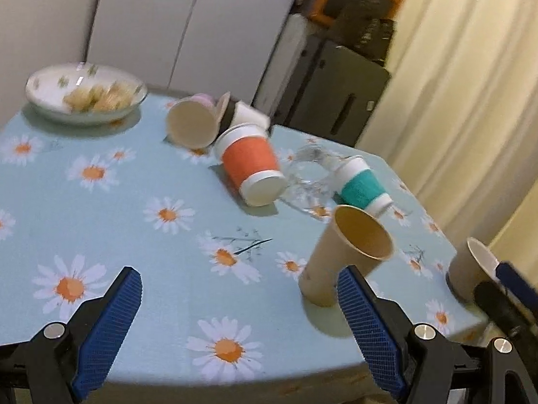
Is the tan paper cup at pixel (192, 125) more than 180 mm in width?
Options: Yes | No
No

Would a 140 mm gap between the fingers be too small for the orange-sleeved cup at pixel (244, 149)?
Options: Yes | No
No

